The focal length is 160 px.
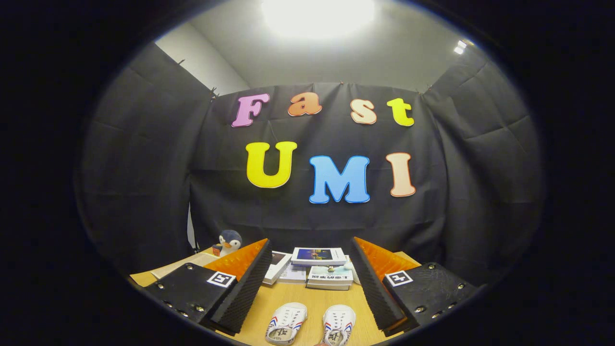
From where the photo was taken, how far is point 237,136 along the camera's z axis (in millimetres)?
1020

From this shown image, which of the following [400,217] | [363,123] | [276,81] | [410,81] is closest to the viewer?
[400,217]

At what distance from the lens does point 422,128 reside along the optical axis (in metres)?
0.881

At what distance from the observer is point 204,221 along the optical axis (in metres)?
0.944

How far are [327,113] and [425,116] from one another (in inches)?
30.47

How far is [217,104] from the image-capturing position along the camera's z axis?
41.91 inches

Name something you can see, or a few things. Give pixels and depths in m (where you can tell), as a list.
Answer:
- small plush penguin (230, 242): 0.549 m
- light wooden table (307, 298)

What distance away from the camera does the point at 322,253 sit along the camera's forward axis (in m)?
0.639

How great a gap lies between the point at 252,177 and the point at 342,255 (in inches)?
29.26

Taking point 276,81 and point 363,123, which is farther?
point 276,81

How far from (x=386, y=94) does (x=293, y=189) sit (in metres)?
1.093

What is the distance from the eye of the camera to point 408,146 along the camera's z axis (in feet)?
2.915

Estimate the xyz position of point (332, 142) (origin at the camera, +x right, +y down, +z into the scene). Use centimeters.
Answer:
(12.8, -25.8, 95.0)

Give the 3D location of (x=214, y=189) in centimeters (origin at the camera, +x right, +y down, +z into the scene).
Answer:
(-69.9, 8.1, 97.8)

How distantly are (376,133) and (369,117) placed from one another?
15.2cm

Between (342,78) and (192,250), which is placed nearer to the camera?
(192,250)

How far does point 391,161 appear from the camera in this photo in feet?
2.911

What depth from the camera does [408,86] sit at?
1.808m
